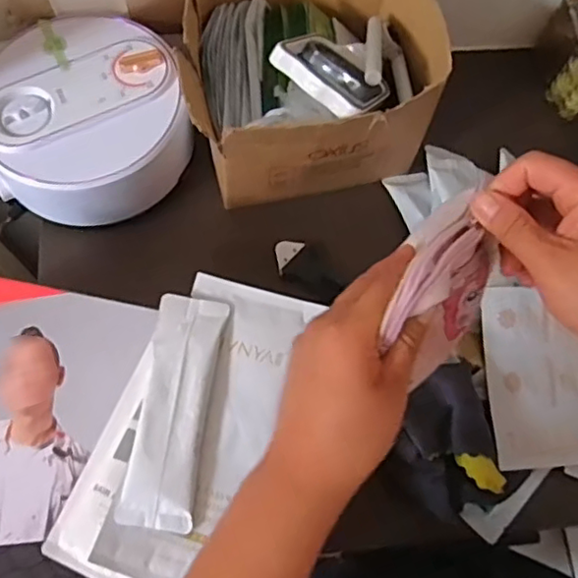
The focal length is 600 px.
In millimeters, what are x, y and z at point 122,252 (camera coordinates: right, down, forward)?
(-164, -37, 584)

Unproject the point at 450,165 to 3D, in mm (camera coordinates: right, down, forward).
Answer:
(163, -126, 610)

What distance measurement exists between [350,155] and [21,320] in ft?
1.028

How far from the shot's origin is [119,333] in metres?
0.455

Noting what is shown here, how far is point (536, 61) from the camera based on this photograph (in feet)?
2.219

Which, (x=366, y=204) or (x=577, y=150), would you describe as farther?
(x=577, y=150)

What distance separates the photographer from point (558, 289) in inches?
12.40

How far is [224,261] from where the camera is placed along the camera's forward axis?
1.963ft

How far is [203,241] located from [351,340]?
1.086ft

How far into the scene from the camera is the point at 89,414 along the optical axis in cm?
44.3

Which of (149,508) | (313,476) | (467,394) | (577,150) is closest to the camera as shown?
(313,476)

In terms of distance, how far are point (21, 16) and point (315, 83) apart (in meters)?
0.323

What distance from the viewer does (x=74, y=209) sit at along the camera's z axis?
1.841ft

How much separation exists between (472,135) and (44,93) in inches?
19.55

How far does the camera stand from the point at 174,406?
427 millimetres

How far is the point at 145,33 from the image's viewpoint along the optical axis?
57.3 cm

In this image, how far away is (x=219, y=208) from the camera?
0.618 m

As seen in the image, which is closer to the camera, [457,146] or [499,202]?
[499,202]

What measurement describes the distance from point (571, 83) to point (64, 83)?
0.527 meters

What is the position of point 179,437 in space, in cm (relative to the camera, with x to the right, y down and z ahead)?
(-7.6, 10.2, 42.0)

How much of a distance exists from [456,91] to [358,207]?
0.230m

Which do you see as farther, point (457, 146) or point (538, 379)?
point (457, 146)

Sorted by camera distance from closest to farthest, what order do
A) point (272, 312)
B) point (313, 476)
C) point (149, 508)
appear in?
point (313, 476) < point (149, 508) < point (272, 312)
